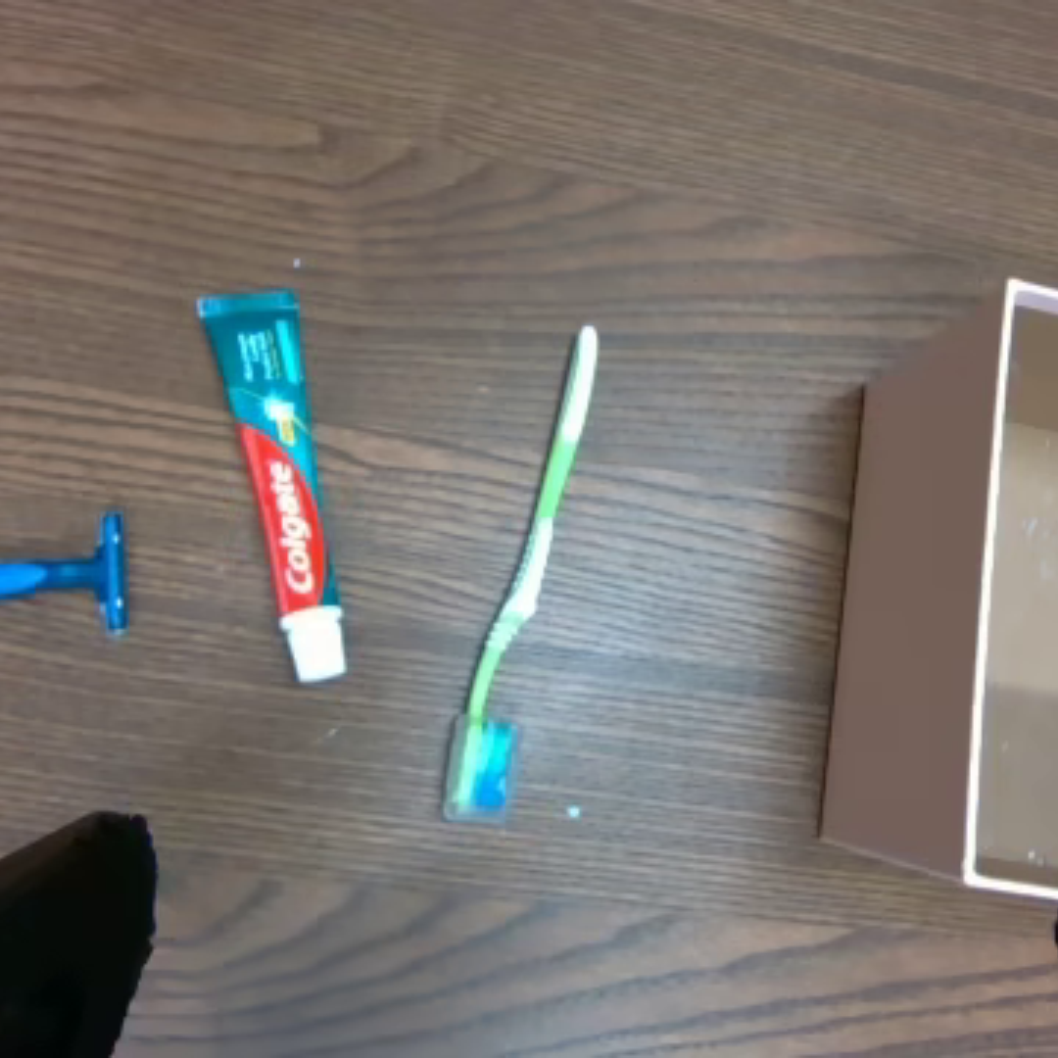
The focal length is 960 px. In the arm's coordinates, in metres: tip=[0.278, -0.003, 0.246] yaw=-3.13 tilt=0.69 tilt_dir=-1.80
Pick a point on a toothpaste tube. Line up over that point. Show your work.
Toothpaste tube: at (251, 321)
Where the gripper would land: (461, 772)
Gap right in the picture ≈ -0.083 m
Gap up in the picture ≈ 0.160 m
Picture right, in the arm's axes = (cos(yaw), sin(yaw)) = (cos(-3.13), sin(-3.13)) = (-1.000, -0.012)
Picture up, in the arm's axes = (-sin(yaw), cos(yaw)) = (0.012, -1.000)
Move = gap right × picture right + gap up × picture up = -0.083 × (-1.000, -0.012) + 0.160 × (0.012, -1.000) = (0.085, -0.159) m
New position = tip + move = (0.278, -0.003) + (0.085, -0.159) = (0.363, -0.162) m
Length of the move = √(0.085² + (-0.159)²) = 0.180 m
Lined up to begin with (within 0.02 m)? 0.180 ≥ 0.02, so no
